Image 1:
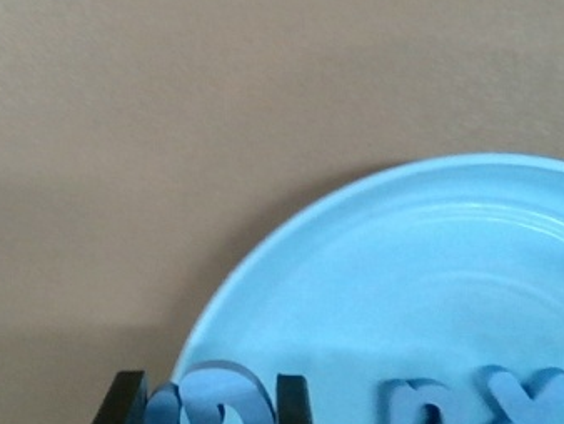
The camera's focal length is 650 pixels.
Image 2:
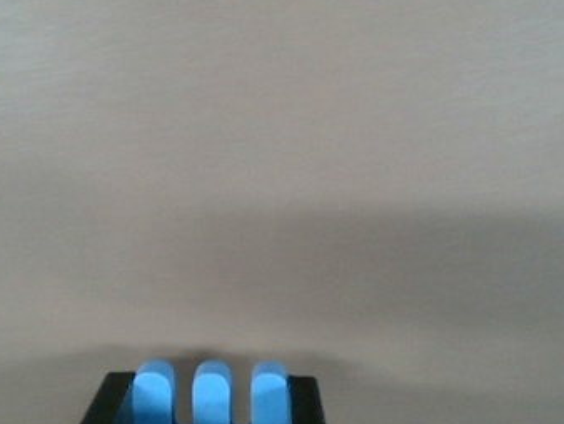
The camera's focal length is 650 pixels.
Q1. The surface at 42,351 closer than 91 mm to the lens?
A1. no

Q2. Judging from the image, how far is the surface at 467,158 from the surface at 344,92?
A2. Estimated: 38 mm.

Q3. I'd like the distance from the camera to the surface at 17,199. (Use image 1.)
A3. I'd say 211 mm.

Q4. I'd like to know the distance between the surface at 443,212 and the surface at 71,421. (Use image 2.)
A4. Best guess: 117 mm.

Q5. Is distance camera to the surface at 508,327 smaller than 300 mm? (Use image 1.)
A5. yes

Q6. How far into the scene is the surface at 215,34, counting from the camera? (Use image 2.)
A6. Depth: 168 mm.

